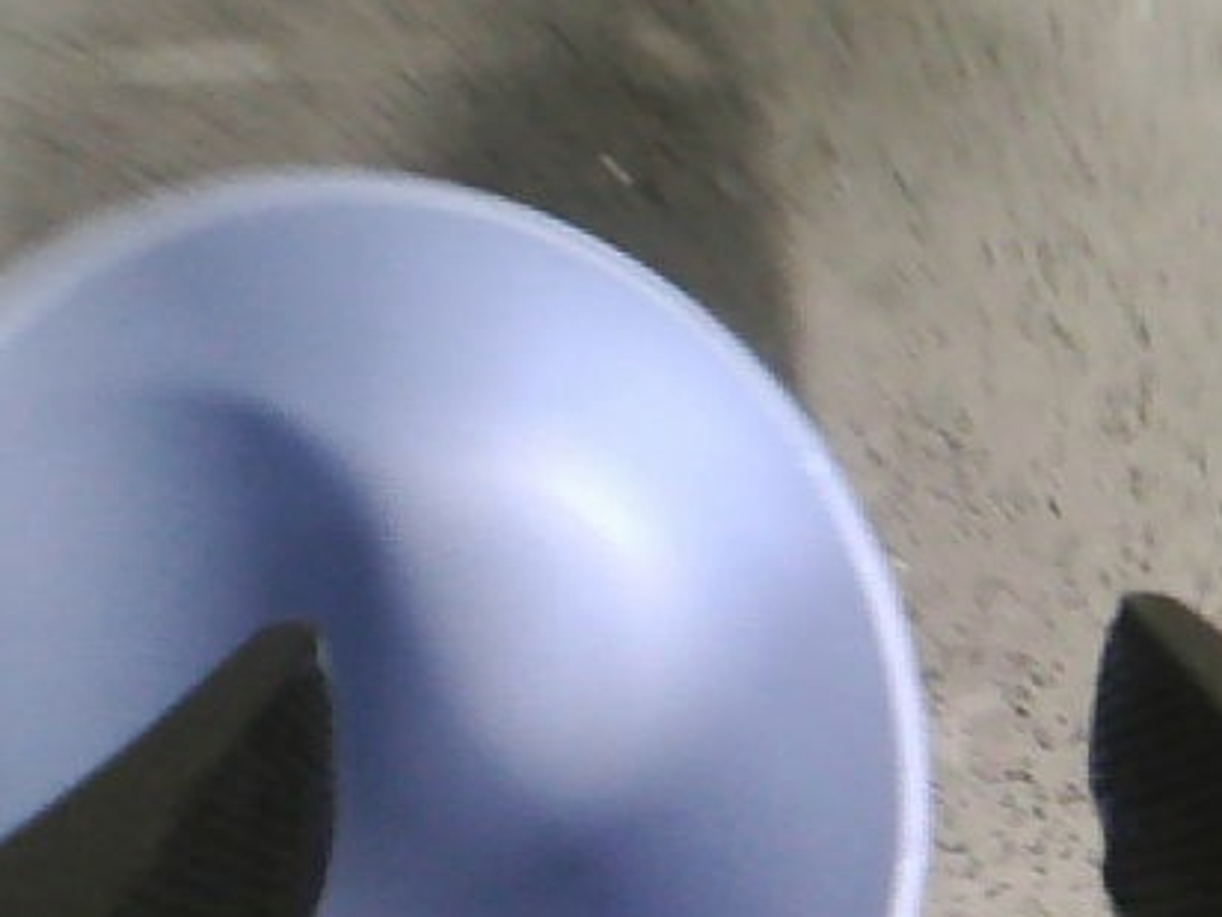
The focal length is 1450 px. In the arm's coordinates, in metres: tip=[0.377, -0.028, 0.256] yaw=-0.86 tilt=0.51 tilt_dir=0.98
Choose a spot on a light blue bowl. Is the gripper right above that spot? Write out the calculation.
Light blue bowl: pixel (398, 413)
Going straight down, the gripper lands at: (813, 634)
Gap right in the image ≈ -0.072 m
Gap up in the image ≈ 0.034 m
Image right, in the arm's axes = (cos(yaw), sin(yaw)) = (cos(-0.86), sin(-0.86)) = (0.652, -0.758)
Image up, in the arm's axes = (-sin(yaw), cos(yaw)) = (0.758, 0.652)
Move = gap right × image right + gap up × image up = -0.072 × (0.652, -0.758) + 0.034 × (0.758, 0.652) = (-0.021, 0.077) m
Target = tip + move = (0.377, -0.028) + (-0.021, 0.077) = (0.356, 0.049) m
Length of the move = √((-0.021)² + 0.077²) = 0.080 m
Lined up (within 0.02 m)? 0.080 ≥ 0.02, so no
